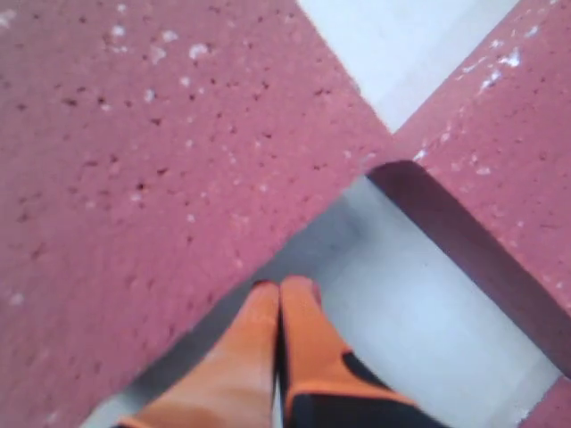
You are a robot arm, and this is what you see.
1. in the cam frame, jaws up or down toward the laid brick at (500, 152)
Up.
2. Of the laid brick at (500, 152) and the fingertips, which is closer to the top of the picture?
The laid brick at (500, 152).
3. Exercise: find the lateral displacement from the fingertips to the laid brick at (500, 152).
6.6cm right.
